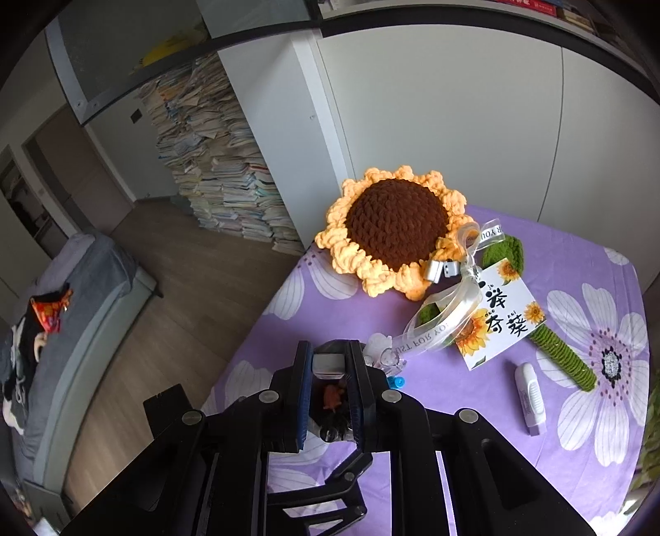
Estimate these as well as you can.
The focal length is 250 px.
please estimate depth for the spot at pixel <277, 431>
Report lengths in m.
0.070m.

am i right that the spot at pixel <359, 128> is further from camera than the spot at pixel <212, 255>
Answer yes or no.
No.

Can you tell how far the spot at pixel <433, 432> is from the camera in m?
0.066m.

